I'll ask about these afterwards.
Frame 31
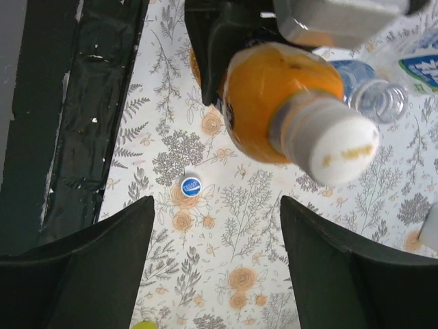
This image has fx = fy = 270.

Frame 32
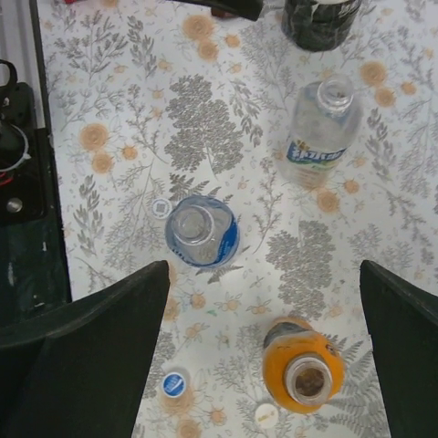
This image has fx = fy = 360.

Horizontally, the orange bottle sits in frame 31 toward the right.
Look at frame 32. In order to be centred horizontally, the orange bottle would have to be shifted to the left.
